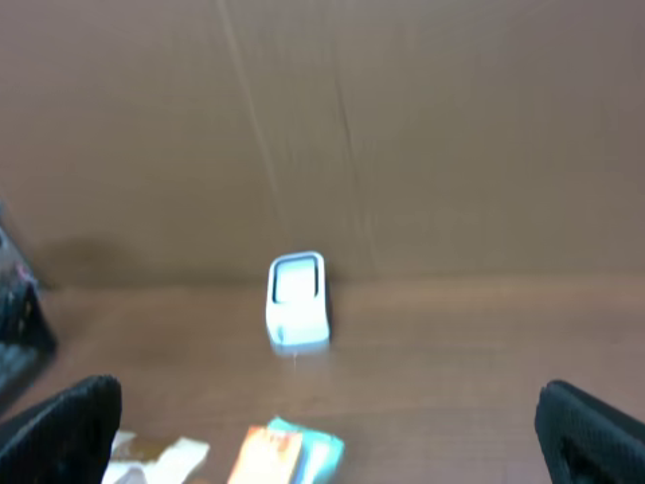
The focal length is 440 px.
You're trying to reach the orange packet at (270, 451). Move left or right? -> left
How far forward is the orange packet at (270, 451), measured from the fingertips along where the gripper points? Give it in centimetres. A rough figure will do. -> 18
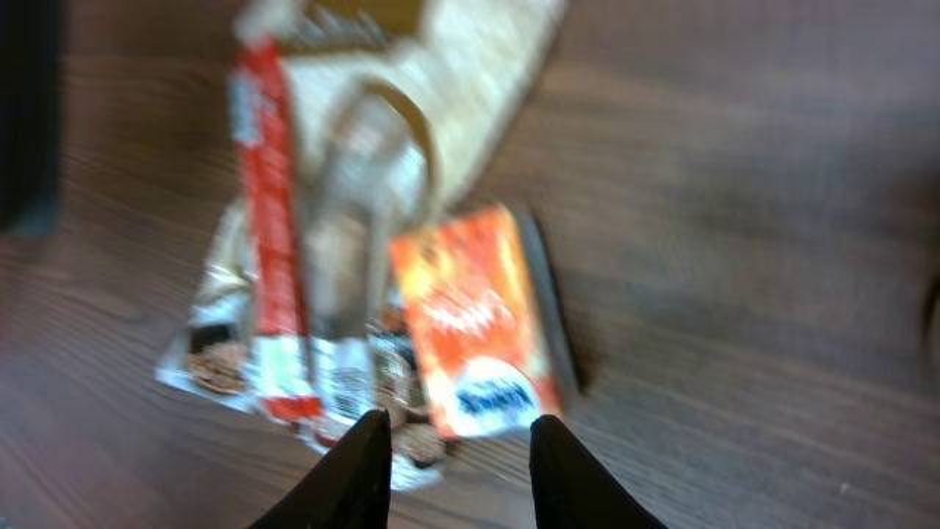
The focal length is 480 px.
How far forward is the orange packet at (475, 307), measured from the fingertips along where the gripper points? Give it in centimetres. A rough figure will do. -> 7
